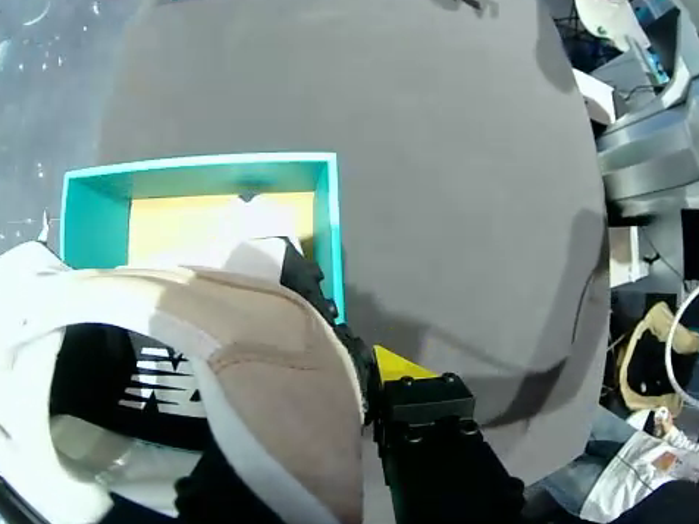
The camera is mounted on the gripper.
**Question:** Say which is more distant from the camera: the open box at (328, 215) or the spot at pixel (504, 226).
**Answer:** spot at pixel (504, 226)

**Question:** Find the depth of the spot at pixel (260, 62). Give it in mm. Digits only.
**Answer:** 389

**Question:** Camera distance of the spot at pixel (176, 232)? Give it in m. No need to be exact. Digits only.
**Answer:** 0.37

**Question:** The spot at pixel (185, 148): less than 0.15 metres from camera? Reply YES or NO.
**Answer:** NO.

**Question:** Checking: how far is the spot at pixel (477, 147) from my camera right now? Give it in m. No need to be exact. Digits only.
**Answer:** 0.45

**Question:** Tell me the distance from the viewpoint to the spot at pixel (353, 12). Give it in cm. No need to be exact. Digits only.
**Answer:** 41

